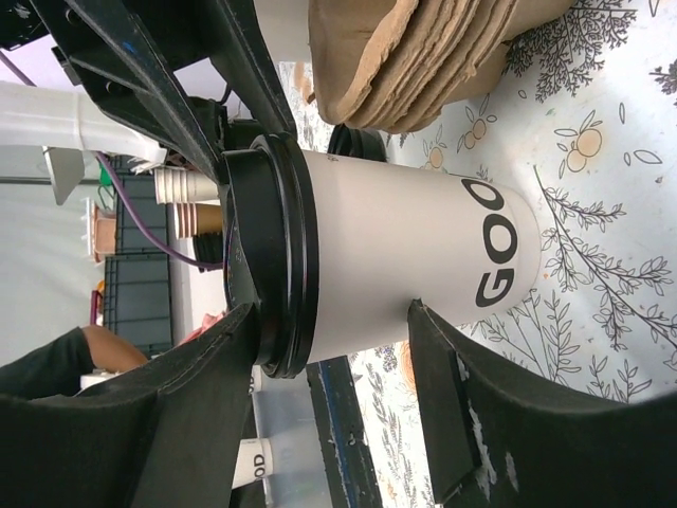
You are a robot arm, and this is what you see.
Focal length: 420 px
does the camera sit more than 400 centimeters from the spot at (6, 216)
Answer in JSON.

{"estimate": false}

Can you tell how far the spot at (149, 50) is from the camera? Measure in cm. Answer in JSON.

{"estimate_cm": 13.5}

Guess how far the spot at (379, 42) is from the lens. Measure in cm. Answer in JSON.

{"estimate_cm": 13.0}

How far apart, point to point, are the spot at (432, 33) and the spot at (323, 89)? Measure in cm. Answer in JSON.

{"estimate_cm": 7.0}

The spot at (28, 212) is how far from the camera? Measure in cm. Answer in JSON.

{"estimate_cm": 258.9}

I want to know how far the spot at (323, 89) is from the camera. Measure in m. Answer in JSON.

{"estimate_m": 0.185}

